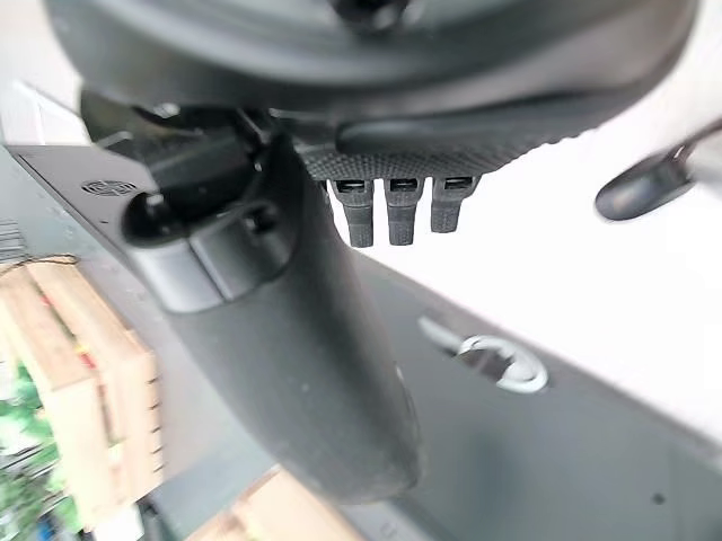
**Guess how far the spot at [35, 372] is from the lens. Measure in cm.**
53.5 centimetres

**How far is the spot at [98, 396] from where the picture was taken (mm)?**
526 millimetres

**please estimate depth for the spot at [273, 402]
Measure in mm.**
71 millimetres

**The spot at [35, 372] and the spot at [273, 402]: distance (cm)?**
68.3 centimetres

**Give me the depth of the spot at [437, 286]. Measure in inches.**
25.7 inches

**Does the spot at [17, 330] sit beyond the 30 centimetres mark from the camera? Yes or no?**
yes

